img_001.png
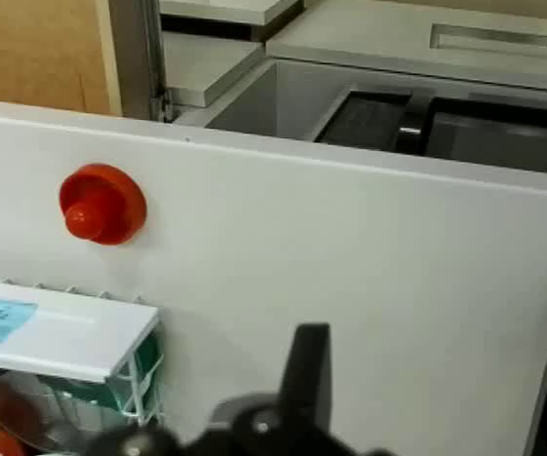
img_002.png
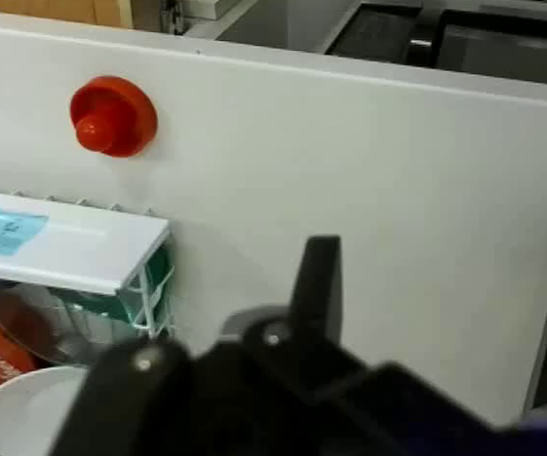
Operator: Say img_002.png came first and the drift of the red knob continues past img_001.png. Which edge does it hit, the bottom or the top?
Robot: the bottom
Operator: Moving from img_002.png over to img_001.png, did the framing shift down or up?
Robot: up
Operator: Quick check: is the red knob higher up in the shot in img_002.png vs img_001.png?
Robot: yes
